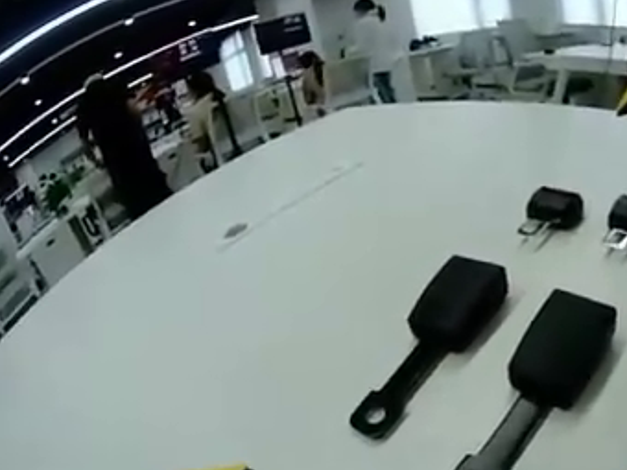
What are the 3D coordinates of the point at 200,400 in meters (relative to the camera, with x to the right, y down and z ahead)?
(-0.105, 0.134, 0.307)

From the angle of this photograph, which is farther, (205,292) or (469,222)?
(205,292)

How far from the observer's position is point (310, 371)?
0.289 meters

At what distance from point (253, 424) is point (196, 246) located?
38.3 centimetres

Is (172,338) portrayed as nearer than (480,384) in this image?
No

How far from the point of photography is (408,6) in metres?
4.609

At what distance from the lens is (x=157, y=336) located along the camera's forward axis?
422 mm

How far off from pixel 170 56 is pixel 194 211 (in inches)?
231.66

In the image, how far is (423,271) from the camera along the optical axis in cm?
34.2

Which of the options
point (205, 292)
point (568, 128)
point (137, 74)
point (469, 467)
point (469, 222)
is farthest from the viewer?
point (137, 74)

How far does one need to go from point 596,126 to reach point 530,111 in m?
0.166

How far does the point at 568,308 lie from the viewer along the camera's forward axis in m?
0.205

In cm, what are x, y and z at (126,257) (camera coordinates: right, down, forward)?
(-37.4, 3.0, 71.2)

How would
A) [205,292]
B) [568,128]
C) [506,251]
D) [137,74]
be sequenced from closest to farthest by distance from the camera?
[506,251], [205,292], [568,128], [137,74]

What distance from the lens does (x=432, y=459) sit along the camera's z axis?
0.625ft

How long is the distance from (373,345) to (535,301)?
0.431ft

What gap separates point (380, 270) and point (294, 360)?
12.3 centimetres

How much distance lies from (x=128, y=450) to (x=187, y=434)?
2.86 inches

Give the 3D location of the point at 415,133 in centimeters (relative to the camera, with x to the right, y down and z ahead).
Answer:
(18.8, -19.9, 72.3)

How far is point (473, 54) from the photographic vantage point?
11.664ft

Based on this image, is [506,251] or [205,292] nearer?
[506,251]

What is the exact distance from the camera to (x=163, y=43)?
17.966 ft

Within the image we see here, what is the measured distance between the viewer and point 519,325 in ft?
0.812
